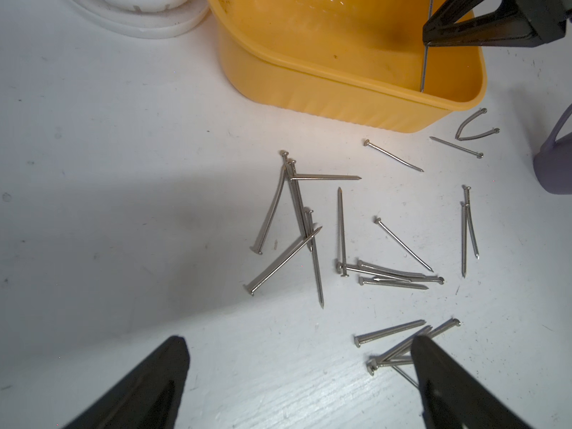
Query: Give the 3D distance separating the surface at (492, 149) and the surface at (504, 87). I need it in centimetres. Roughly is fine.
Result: Roughly 11 cm
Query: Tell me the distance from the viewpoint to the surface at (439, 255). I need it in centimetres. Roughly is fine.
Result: Roughly 23 cm
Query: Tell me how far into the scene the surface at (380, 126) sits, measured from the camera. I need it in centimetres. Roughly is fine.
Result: Roughly 23 cm
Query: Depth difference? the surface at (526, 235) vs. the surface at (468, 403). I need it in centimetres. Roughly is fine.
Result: Roughly 21 cm
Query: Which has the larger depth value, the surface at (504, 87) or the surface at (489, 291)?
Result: The surface at (504, 87)
